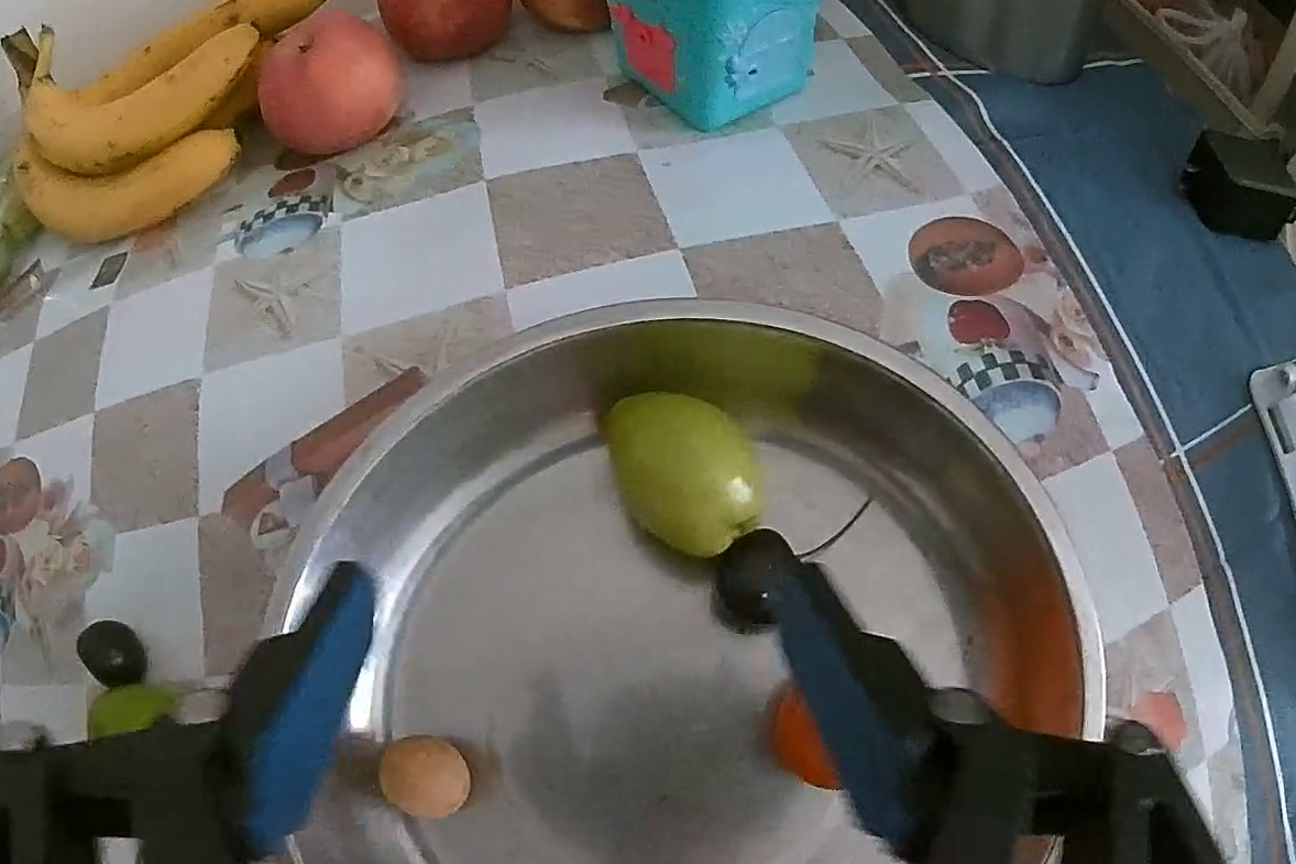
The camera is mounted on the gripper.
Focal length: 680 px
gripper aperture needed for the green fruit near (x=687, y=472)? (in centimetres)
Something like 4.1 cm.
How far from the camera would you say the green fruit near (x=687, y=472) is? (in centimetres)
Estimated at 17.6 cm.
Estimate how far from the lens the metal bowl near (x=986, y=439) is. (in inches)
Approximately 6.5 in.
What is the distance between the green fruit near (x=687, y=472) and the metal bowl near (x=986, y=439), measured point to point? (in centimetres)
Somewhere around 8.8 cm.
